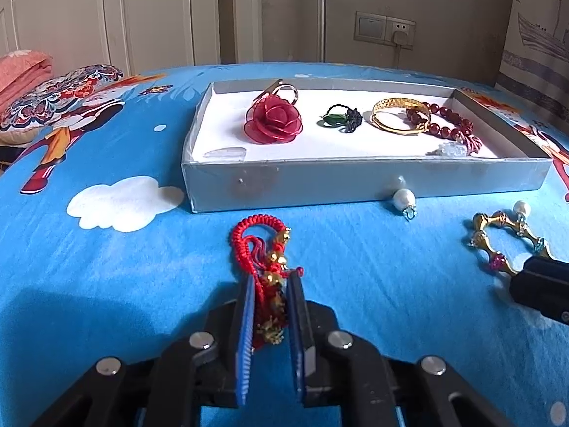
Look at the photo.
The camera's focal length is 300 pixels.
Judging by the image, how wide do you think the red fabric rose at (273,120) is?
Maybe 0.042m.

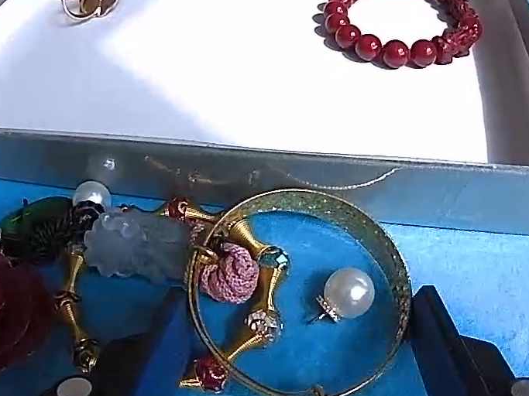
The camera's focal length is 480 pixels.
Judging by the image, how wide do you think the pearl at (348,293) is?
Maybe 0.015m.

